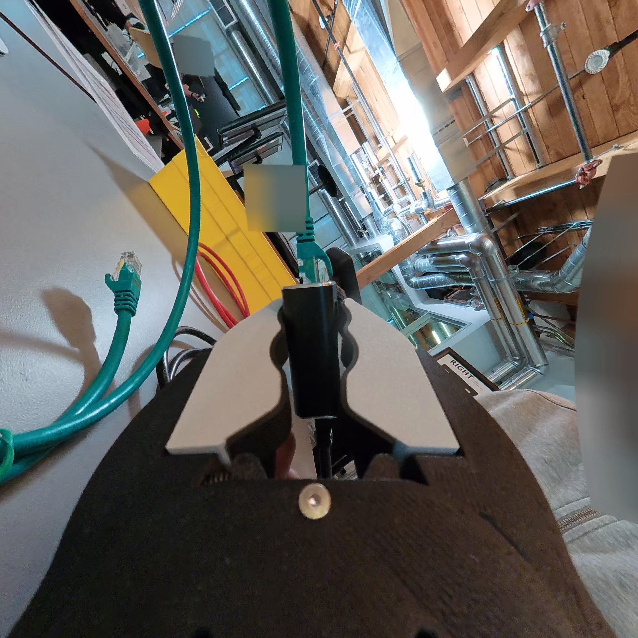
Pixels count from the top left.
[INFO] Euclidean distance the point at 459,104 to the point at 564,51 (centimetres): 99
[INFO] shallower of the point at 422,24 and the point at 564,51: point at 564,51
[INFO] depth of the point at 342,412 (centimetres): 7
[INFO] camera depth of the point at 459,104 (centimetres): 287
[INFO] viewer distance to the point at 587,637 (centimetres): 4
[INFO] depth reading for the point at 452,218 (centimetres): 317
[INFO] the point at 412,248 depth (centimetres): 316
